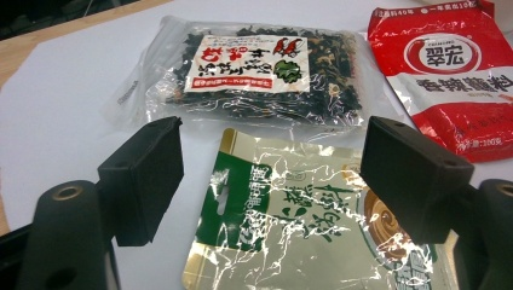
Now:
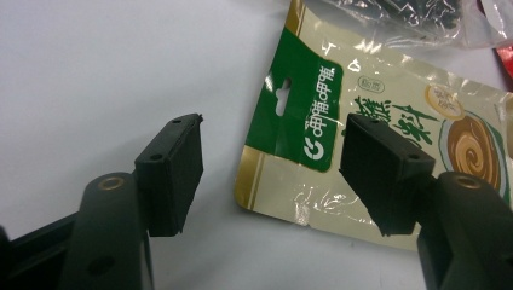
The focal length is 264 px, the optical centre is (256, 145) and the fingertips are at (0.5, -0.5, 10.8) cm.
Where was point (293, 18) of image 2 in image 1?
[227, 142]
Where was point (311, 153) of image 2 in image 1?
[246, 239]
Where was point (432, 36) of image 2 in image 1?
[339, 127]
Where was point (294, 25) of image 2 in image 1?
[228, 147]
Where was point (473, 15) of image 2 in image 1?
[380, 100]
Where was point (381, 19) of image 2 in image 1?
[294, 126]
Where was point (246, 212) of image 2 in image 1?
out of view
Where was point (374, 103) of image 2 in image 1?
[299, 189]
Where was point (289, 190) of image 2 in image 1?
[228, 272]
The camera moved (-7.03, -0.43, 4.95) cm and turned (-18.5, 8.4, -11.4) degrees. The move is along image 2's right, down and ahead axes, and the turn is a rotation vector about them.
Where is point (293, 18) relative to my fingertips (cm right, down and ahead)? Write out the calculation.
Match in image 1: (227, 142)
Lens distortion: small
Corrected for the turn = (227, 142) rotated by (18.5, -8.4, 11.4) degrees = (194, 42)
Parallax in x = 194 − 293 = -99 px
Pixels from centre = 194 − 256 = -62 px
Depth = (focal length × move right − pixels from centre × move ahead) ÷ parallax = (264 × (-7.03) − (-62) × 4.95) ÷ (-99) = (-1855.92 − (-306.9)) ÷ (-99) = -1549.02 ÷ (-99) = 15.6 cm
Right of the camera = (x − centre x) × depth ÷ focal length = (293 − 256) × 15.6 ÷ 264 = 2.2 cm
Down from the camera = (y − centre y) × depth ÷ focal length = (18 − 145) × 15.6 ÷ 264 = -7.5 cm
From the fingertips = (right, down, depth) − fingertips = (2.2, -7.5, 15.6) − (0.5, -0.5, 10.8) = (1.7, -7.0, 4.8) cm
Between the fingers? no
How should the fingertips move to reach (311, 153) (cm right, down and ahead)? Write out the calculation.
Match in image 1: (246, 239)
Lens distortion: small
Corrected for the turn = (246, 239) rotated by (18.5, -8.4, 11.4) degrees = (199, 144)
Parallax in x = 199 − 311 = -112 px
Pixels from centre = 199 − 256 = -57 px
Depth = (focal length × move right − pixels from centre × move ahead) ÷ parallax = (264 × (-7.03) − (-57) × 4.95) ÷ (-112) = (-1855.92 − (-282.15)) ÷ (-112) = -1573.77 ÷ (-112) = 14.1 cm
Right of the camera = (x − centre x) × depth ÷ focal length = (311 − 256) × 14.1 ÷ 264 = 2.9 cm
Down from the camera = (y − centre y) × depth ÷ focal length = (153 − 145) × 14.1 ÷ 264 = 0.4 cm
From the fingertips = (right, down, depth) − fingertips = (2.9, 0.4, 14.1) − (0.5, -0.5, 10.8) = (2.4, 0.9, 3.3) cm
Between the fingers? no
